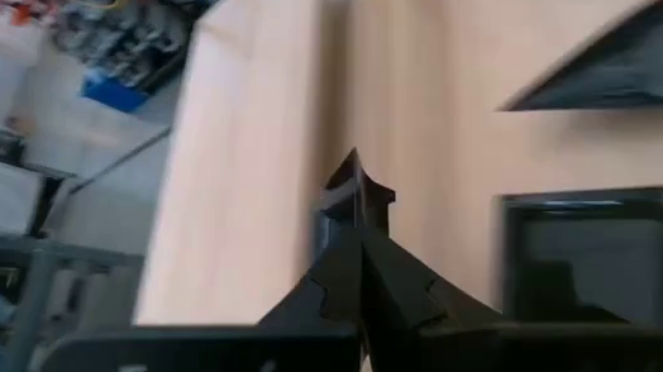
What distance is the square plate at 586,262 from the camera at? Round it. 16 cm
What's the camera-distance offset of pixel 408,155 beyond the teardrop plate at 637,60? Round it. 9 cm
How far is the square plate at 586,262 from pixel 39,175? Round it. 475 cm
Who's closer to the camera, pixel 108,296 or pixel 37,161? Pixel 108,296
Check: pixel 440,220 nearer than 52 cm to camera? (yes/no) Yes
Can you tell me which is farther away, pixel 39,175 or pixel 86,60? Pixel 39,175
